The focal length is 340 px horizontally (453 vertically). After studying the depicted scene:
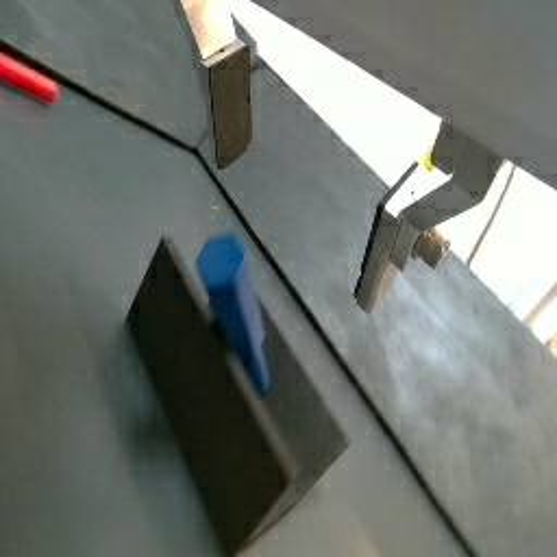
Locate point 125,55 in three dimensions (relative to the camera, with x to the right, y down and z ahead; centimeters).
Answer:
(-18.1, -20.9, 41.7)

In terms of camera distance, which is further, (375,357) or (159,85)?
(159,85)

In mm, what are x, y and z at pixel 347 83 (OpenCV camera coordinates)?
(137, -270, 619)

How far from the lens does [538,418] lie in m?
0.34

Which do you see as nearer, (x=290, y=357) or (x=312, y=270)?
(x=290, y=357)

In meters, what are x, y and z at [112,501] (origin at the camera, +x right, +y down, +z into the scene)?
(-0.065, 0.067, 0.137)

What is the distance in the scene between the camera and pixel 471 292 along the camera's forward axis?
408 mm

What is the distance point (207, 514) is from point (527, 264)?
487 millimetres

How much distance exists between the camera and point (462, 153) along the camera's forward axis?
86mm

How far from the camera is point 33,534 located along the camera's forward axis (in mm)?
115

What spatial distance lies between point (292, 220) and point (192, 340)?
30.3cm

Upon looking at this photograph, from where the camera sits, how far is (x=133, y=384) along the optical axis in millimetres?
181

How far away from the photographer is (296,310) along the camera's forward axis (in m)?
0.40

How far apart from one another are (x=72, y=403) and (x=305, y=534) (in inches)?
5.26

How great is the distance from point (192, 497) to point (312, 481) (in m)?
0.07

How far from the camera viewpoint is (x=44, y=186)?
0.778 feet

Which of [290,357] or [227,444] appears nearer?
[227,444]

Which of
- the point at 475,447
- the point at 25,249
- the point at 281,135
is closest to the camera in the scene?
the point at 25,249

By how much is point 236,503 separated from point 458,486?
0.851 ft

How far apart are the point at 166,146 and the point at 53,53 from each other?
0.14 meters

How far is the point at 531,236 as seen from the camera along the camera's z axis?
1.504 feet

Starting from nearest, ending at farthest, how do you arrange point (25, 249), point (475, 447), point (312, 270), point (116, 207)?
point (25, 249)
point (116, 207)
point (475, 447)
point (312, 270)

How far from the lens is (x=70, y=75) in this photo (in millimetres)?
366
